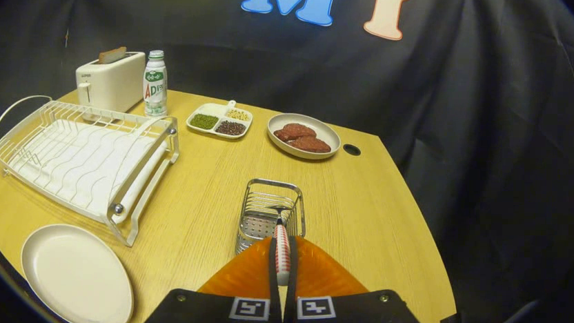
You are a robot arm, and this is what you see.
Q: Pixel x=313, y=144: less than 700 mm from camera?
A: Yep
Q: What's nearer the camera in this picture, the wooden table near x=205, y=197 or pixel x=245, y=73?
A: The wooden table near x=205, y=197
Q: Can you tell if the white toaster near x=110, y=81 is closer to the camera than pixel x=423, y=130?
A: Yep
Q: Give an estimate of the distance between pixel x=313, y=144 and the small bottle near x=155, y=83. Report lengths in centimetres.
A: ~41.1 cm
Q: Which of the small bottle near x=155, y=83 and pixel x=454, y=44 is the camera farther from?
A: Pixel x=454, y=44
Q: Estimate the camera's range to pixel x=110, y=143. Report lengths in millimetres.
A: ~345 mm
